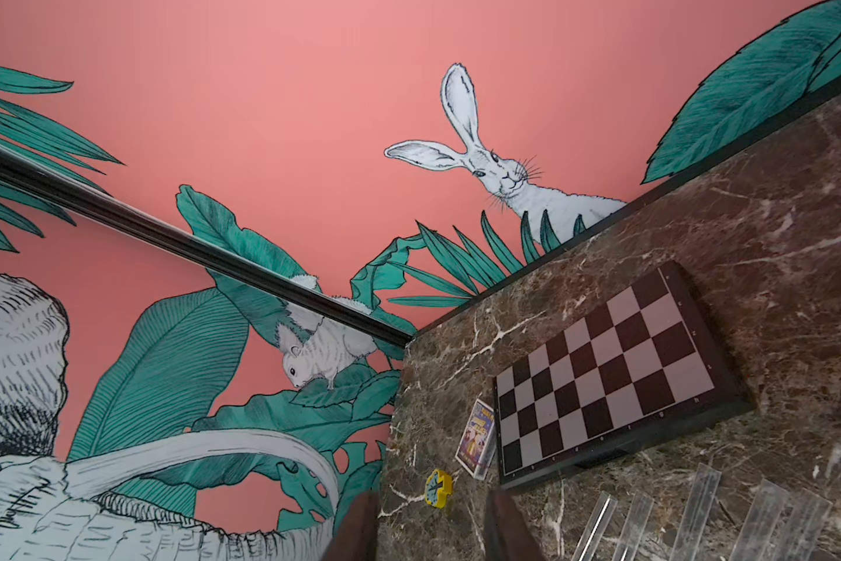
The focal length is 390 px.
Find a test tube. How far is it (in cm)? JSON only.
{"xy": [631, 535], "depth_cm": 35.6}
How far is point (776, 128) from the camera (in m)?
0.388
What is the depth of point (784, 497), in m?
0.279
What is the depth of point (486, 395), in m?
0.616
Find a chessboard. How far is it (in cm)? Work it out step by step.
Pixel: (631, 379)
Edge pixels: (577, 321), (630, 452)
Span in the image = √((630 − 577)² + (452 − 321)²) = 141 px
True span ≈ 14.2 cm
Distance from the camera = focal length × true span ÷ span in the image = 390 × 14.2 ÷ 141 = 39.3 cm
